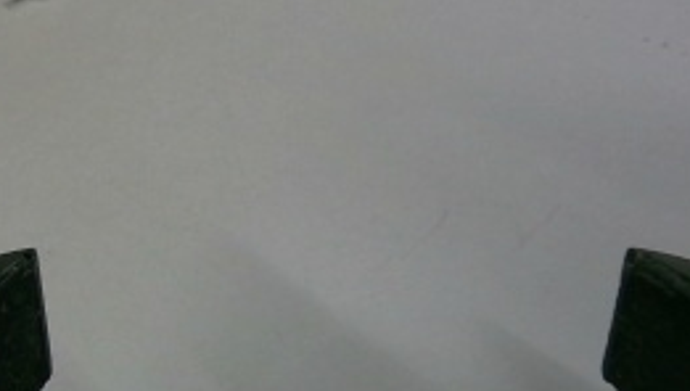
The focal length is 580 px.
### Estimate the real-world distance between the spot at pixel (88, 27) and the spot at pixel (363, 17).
Somewhere around 10.4 cm.

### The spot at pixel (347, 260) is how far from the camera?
Looks like 14.1 cm.

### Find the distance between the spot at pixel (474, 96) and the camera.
16.7 cm, roughly.

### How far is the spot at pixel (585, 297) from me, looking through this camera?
13.0 cm or so.

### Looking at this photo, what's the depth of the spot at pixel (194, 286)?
14.1 cm or so.

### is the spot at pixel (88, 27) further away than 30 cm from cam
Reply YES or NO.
NO

